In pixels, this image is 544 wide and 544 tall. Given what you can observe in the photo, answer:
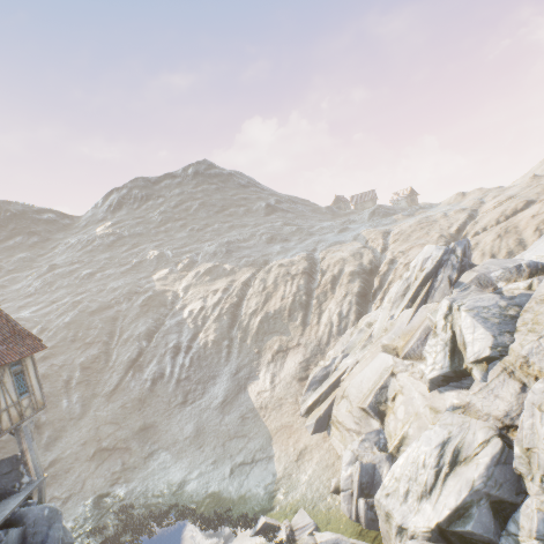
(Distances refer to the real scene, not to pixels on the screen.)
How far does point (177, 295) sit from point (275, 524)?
4096cm

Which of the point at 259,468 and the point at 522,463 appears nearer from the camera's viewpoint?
the point at 522,463

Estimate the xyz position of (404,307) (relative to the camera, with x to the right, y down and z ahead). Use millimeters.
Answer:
(9598, 2768, 27919)

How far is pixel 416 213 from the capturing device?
2635 inches

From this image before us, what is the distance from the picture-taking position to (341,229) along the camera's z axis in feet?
238

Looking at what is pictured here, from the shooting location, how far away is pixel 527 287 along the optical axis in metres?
20.6

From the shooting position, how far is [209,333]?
42743 mm

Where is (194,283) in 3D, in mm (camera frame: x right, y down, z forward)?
(-12628, 2080, 58609)

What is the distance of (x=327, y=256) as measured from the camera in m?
53.2

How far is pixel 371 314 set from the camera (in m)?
35.9

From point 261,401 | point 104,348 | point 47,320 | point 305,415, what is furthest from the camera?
point 47,320

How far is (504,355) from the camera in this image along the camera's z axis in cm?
1801

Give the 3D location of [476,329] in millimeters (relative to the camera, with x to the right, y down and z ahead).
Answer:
(10199, 3018, 19447)

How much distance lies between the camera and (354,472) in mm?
20526

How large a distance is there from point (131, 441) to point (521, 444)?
28125mm

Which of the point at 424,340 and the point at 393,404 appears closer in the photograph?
the point at 393,404

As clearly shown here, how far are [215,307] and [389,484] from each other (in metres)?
34.6

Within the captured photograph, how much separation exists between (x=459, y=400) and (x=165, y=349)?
31548 millimetres

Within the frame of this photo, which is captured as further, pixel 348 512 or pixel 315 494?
pixel 315 494

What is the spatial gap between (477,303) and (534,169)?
59.2 metres

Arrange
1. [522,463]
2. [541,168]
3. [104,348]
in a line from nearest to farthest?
[522,463] → [104,348] → [541,168]

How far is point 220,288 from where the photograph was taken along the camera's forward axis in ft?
178

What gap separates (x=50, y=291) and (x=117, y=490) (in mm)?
51086
